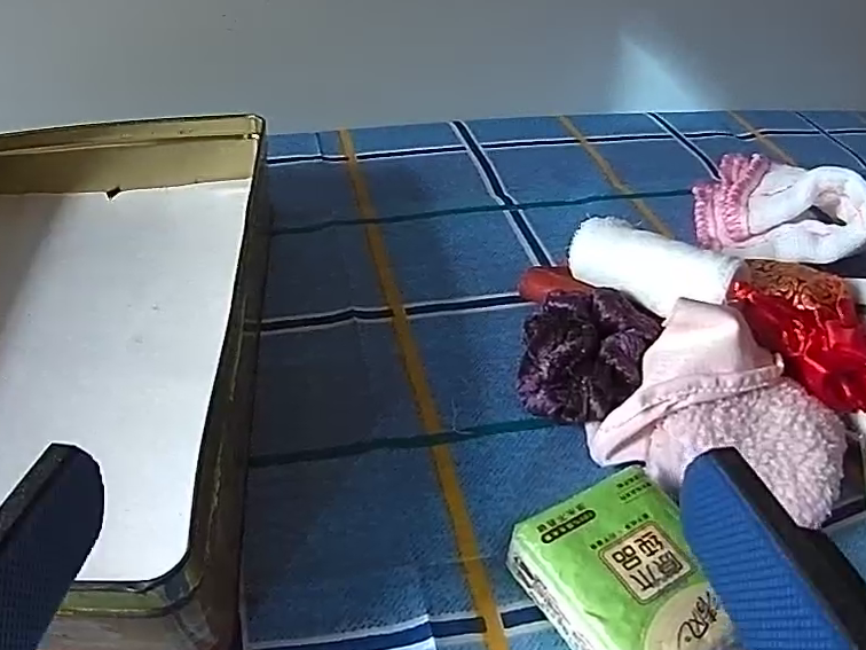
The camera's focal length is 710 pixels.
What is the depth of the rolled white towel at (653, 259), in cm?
29.6
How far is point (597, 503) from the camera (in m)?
0.19
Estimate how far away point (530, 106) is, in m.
0.50
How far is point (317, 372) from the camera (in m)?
0.28
